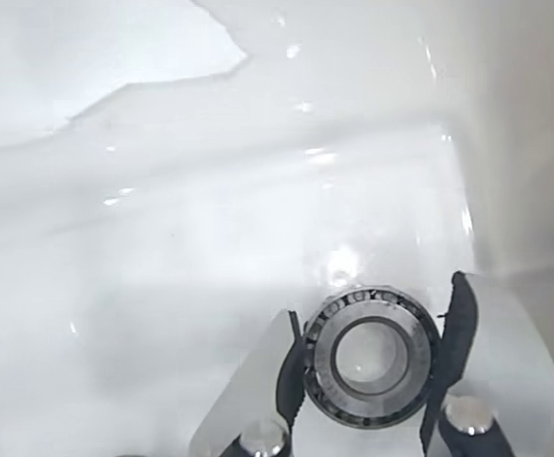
Between point (332, 389) and point (448, 277), what's closest to the camera? Use a full sentence.
When point (332, 389) and point (448, 277) are compared by distance to the camera, the closer is point (332, 389).
Camera-to-point (93, 199) range? Use a full sentence.
Point (93, 199) appears at a camera distance of 15.0 cm.
What's the camera depth reading for point (343, 27)? Use a full sentence.
Along the camera's viewing axis, point (343, 27) is 15.2 cm out.
